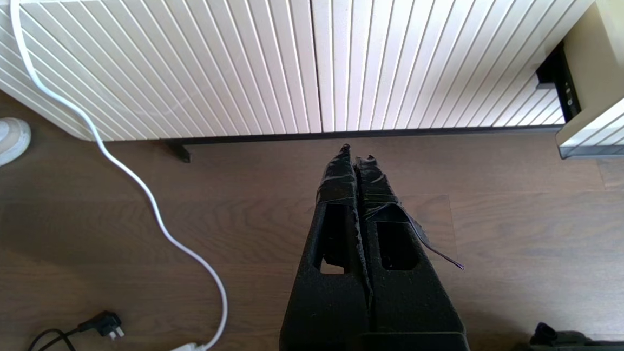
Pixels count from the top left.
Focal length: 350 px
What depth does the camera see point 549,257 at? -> 65.8 cm from the camera.
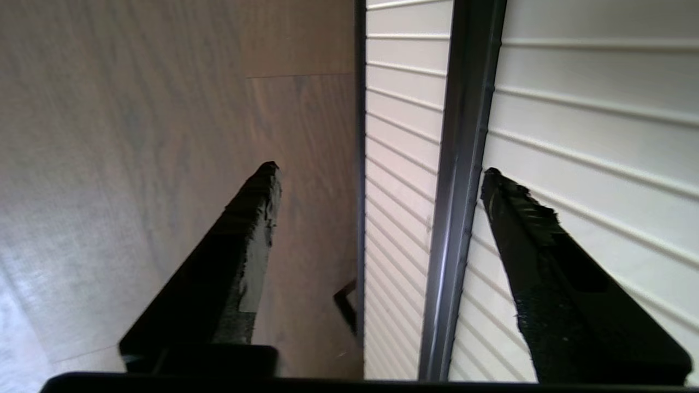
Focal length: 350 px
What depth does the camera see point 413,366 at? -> 30.9 cm from the camera.
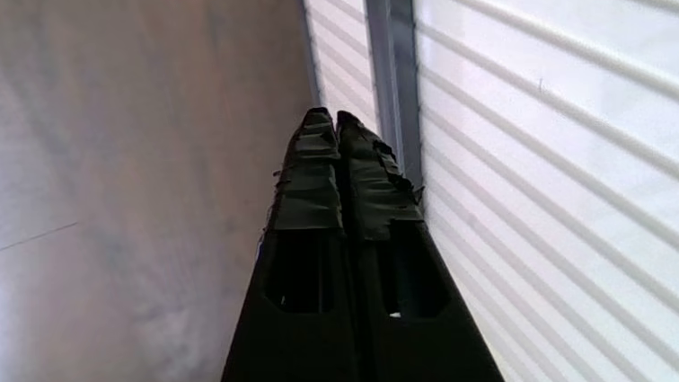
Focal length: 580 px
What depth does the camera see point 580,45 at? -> 17.2 cm from the camera.
